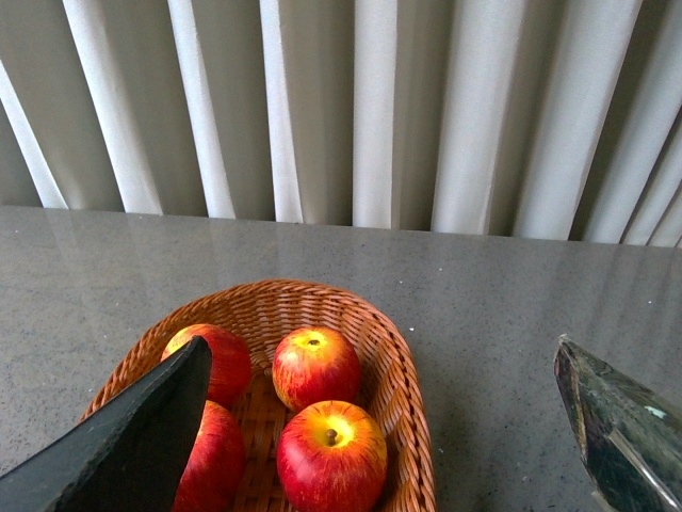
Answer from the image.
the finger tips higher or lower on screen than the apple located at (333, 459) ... higher
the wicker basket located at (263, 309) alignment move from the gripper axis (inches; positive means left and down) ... 3.4, 7.3
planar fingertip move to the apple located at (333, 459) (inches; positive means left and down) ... 0.5, 6.2
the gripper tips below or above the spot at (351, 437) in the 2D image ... above
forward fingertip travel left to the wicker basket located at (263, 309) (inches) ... 10.6
